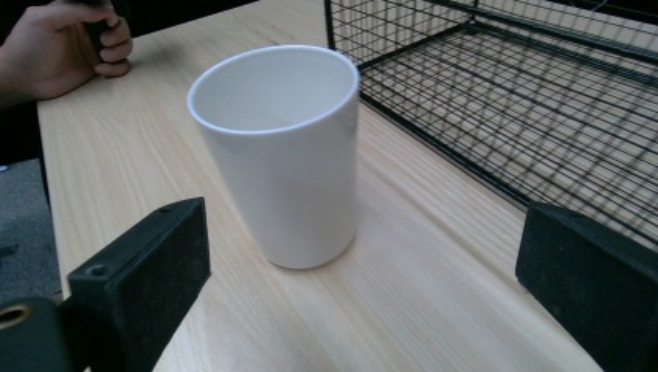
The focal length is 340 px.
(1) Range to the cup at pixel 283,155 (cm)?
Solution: 12.8 centimeters
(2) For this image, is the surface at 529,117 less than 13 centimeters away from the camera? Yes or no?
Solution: no
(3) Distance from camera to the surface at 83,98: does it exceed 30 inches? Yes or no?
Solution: no
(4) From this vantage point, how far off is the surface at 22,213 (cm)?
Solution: 118.9 centimeters
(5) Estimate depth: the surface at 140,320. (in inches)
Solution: 2.4 inches
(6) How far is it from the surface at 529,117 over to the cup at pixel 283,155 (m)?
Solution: 0.237 meters
